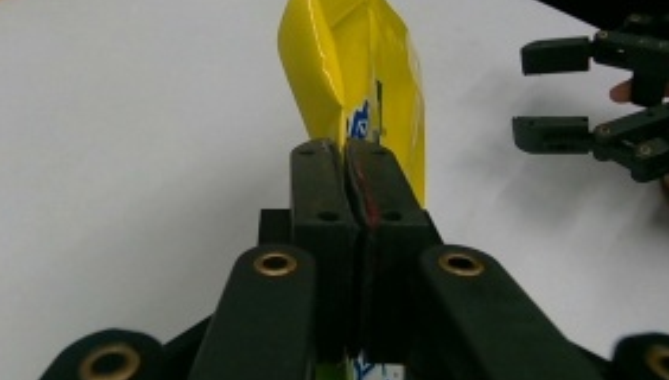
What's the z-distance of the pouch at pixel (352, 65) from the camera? approximately 4.3 inches
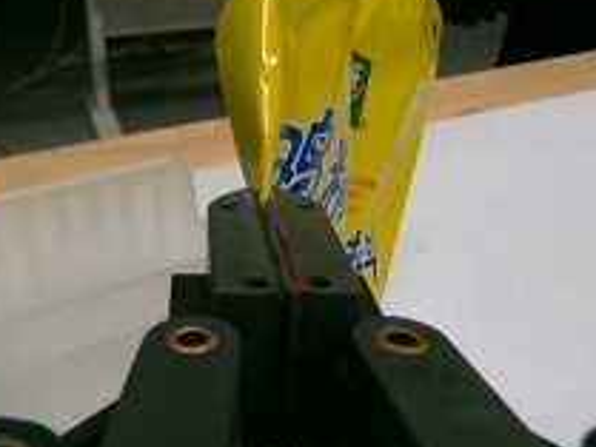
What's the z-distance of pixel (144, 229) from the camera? approximately 11.0 inches
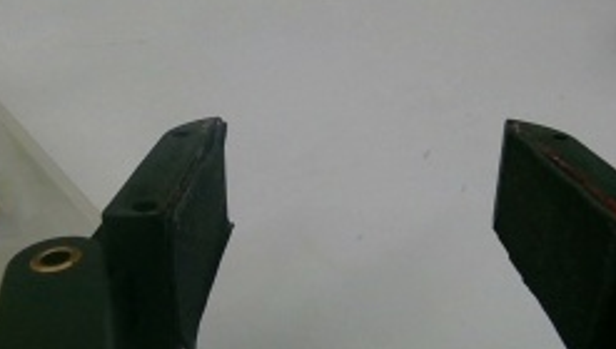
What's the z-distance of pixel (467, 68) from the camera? approximately 10.9 inches
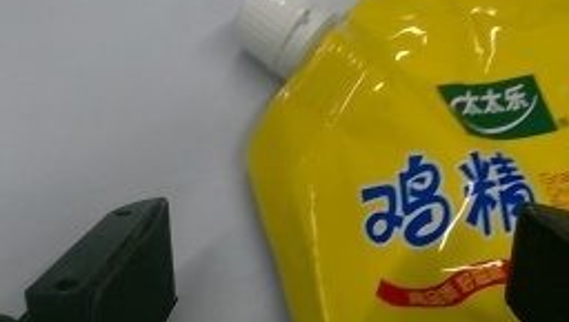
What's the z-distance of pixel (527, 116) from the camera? approximately 5.3 inches
